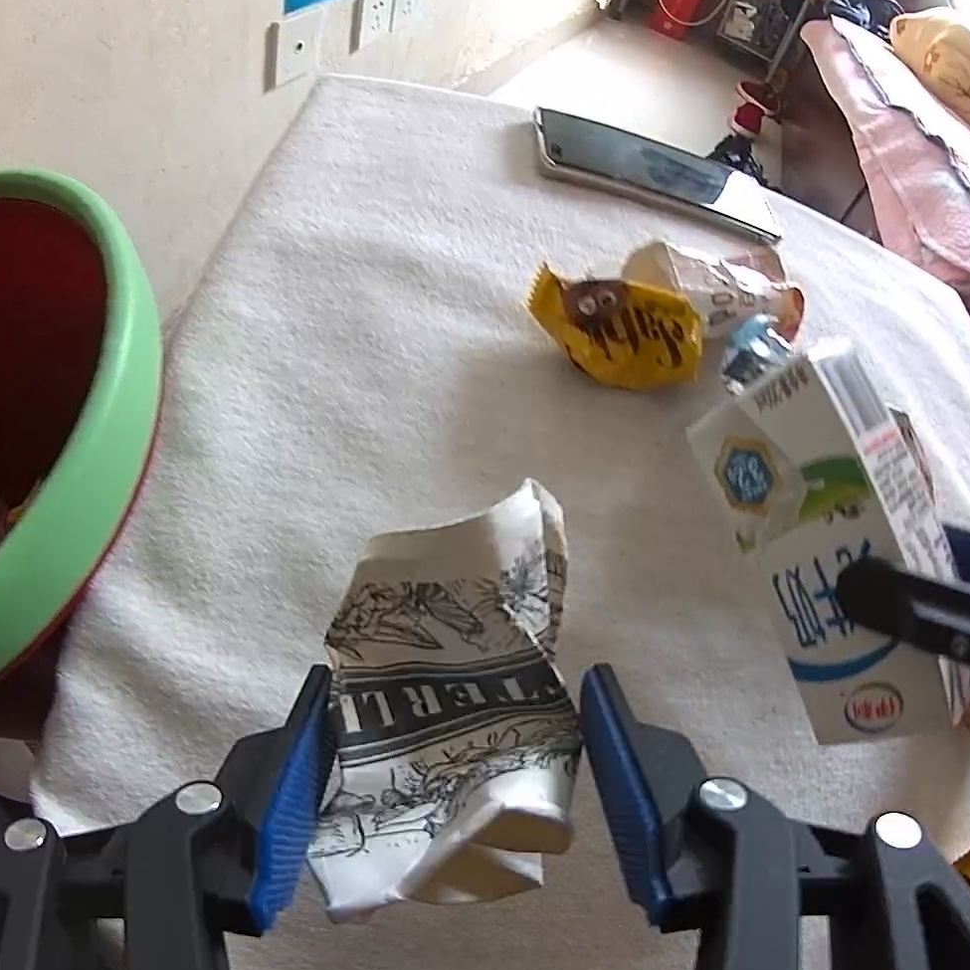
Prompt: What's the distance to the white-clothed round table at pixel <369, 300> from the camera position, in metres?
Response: 0.232 metres.

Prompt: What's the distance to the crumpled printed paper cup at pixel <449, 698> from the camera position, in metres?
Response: 0.106 metres.

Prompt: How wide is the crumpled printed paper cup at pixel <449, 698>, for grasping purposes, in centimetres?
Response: 4.5 centimetres.

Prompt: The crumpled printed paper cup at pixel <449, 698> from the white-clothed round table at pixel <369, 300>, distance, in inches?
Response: 7.0 inches.

